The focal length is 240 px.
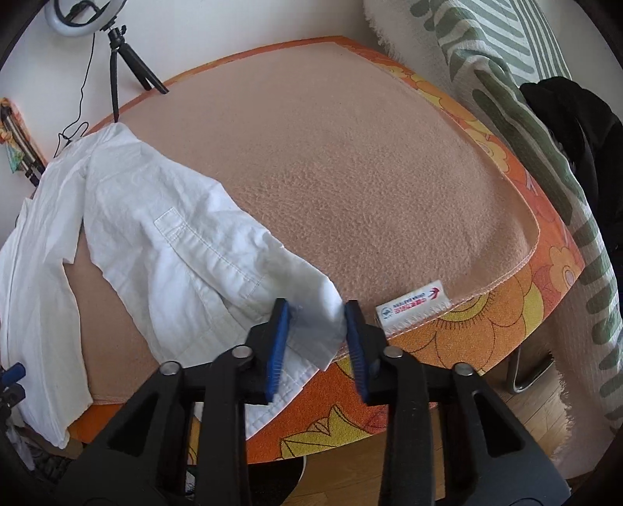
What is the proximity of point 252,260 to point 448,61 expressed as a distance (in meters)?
0.42

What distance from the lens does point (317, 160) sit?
7.07 inches

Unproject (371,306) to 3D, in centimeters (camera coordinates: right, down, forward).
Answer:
(3.1, 3.2, 12.3)

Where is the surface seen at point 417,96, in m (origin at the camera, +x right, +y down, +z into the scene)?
(0.127, -0.183, 0.231)

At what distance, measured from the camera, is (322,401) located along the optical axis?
10.5 centimetres

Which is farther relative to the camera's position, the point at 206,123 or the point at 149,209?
the point at 206,123

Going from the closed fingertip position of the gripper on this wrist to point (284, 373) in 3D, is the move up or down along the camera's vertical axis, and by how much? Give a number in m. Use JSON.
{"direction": "down", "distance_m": 0.027}

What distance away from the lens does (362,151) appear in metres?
0.18

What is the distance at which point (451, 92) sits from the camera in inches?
11.20

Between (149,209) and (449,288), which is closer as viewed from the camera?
(449,288)

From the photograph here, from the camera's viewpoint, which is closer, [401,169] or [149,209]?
[149,209]

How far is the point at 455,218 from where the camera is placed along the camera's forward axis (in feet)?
0.47

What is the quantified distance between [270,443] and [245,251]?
11.2cm

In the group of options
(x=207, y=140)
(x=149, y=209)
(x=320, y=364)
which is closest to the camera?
(x=320, y=364)

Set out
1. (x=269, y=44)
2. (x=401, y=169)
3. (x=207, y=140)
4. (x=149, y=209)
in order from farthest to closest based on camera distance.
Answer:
1. (x=269, y=44)
2. (x=207, y=140)
3. (x=401, y=169)
4. (x=149, y=209)

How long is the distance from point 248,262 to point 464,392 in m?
0.12

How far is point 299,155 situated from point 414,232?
108 mm

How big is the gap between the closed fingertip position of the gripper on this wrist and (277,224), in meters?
0.06

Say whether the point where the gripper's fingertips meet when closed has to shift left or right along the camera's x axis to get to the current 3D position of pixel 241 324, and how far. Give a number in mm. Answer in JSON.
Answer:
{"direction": "left", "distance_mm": 39}

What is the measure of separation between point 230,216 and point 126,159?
14.2 centimetres

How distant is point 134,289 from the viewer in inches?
5.32

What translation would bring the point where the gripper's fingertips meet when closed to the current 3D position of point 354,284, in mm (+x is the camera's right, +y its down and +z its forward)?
(22, -15, 0)

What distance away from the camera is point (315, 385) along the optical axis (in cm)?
10.9

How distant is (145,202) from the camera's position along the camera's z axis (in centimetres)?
14.8

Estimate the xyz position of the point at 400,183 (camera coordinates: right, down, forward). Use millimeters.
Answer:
(64, -46, 163)

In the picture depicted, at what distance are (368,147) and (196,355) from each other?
7.61 inches

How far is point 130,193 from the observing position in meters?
0.15
